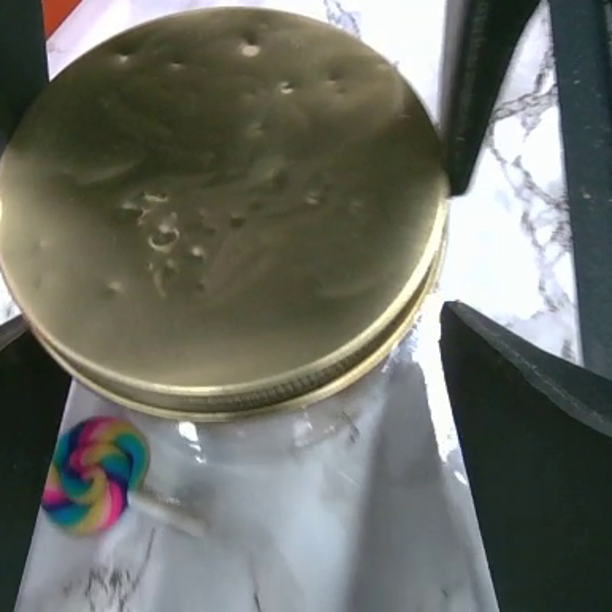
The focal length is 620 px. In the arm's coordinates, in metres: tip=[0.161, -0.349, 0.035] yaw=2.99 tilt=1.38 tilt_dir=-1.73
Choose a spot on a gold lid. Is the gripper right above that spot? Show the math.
Gold lid: at (219, 195)
Going straight down, the gripper lands at: (263, 317)
Error right in the picture ≈ -0.006 m
Error up in the picture ≈ 0.002 m
Picture right, in the arm's axes = (cos(yaw), sin(yaw)) = (cos(2.99), sin(2.99)) = (-0.989, 0.151)
Picture up, in the arm's axes = (-sin(yaw), cos(yaw)) = (-0.151, -0.989)
Move = error right × picture right + error up × picture up = -0.006 × (-0.989, 0.151) + 0.002 × (-0.151, -0.989) = (0.006, -0.003) m
Goal = tip + move = (0.161, -0.349) + (0.006, -0.003) = (0.167, -0.352) m
Length of the move = √(0.006² + (-0.003)²) = 0.007 m
Lined up (within 0.02 m)? 0.007 < 0.02, so yes
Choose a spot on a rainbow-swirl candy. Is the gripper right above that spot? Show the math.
Rainbow-swirl candy: at (100, 457)
Going straight down, the gripper lands at: (263, 317)
Error right in the picture ≈ -0.038 m
Error up in the picture ≈ -0.030 m
Picture right, in the arm's axes = (cos(yaw), sin(yaw)) = (cos(2.99), sin(2.99)) = (-0.989, 0.151)
Picture up, in the arm's axes = (-sin(yaw), cos(yaw)) = (-0.151, -0.989)
Move = error right × picture right + error up × picture up = -0.038 × (-0.989, 0.151) + (-0.030) × (-0.151, -0.989) = (0.042, 0.024) m
Goal = tip + move = (0.161, -0.349) + (0.042, 0.024) = (0.203, -0.325) m
Length of the move = √(0.042² + 0.024²) = 0.048 m
Lined up (within 0.02 m)? 0.048 ≥ 0.02, so no
